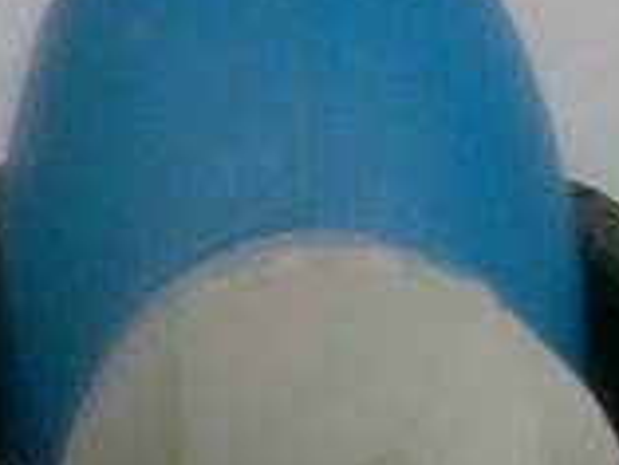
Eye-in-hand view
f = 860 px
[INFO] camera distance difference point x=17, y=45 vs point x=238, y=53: 251mm
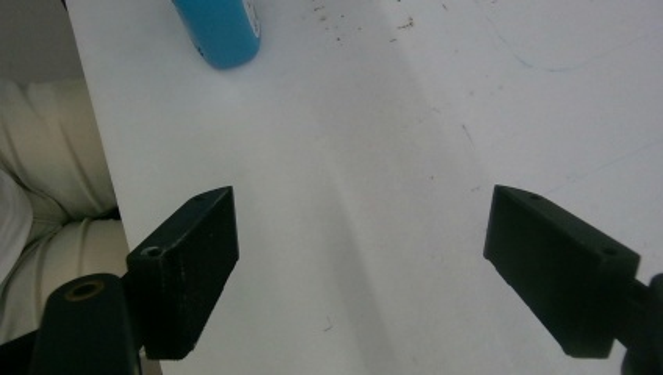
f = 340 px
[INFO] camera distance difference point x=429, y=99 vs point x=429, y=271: 32mm
